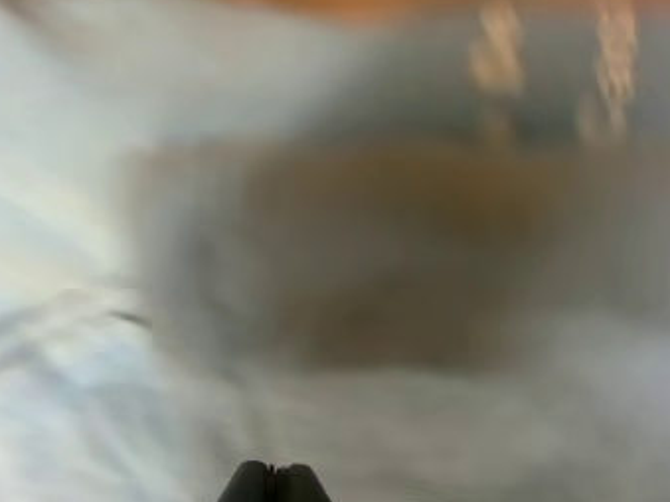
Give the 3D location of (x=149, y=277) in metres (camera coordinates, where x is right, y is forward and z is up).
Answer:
(-0.050, 0.167, -0.007)

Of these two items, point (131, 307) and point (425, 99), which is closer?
point (425, 99)

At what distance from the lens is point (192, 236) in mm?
163

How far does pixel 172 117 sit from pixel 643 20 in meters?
0.11

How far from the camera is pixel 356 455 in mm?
163

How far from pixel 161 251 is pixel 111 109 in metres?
0.04

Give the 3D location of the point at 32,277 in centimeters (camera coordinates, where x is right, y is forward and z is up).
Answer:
(-8.5, 17.4, -0.8)

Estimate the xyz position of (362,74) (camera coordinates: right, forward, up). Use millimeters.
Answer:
(6, 149, 40)

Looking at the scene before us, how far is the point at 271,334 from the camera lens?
6.40 inches

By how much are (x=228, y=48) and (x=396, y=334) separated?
8.0cm

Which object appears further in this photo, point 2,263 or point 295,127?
point 2,263

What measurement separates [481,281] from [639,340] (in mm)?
36

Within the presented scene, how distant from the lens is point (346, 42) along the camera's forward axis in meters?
0.15

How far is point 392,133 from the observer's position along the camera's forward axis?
149 mm

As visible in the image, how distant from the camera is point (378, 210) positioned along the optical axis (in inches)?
6.01

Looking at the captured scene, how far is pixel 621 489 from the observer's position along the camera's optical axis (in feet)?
0.50

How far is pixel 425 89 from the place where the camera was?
0.481 feet

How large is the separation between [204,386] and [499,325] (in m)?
0.08

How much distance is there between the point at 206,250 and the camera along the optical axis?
6.39 inches

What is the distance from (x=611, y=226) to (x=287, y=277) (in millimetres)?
74

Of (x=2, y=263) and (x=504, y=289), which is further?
(x=2, y=263)
